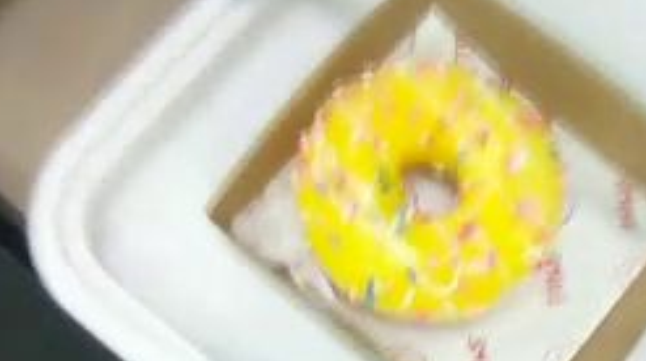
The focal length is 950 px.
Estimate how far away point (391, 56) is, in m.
0.355
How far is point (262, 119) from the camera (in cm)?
35.2
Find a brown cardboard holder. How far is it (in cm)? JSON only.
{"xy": [642, 147], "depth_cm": 34.6}
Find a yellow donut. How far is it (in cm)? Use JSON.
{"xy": [414, 116], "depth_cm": 32.0}
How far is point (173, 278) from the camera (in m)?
0.331
